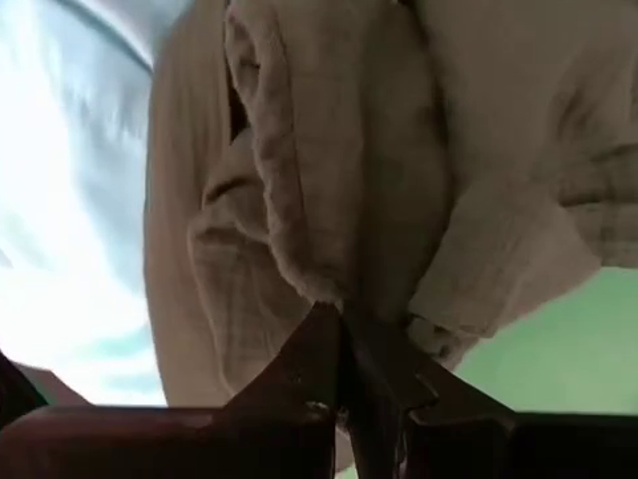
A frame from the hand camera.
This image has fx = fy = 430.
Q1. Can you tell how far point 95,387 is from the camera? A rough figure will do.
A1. approximately 23 cm

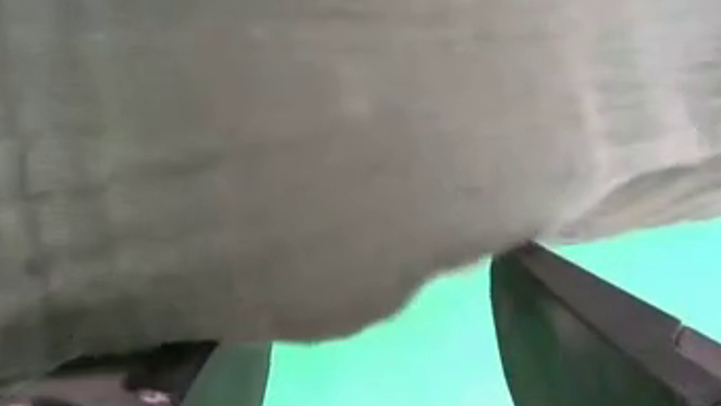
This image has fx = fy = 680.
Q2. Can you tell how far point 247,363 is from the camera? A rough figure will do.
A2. approximately 8 cm

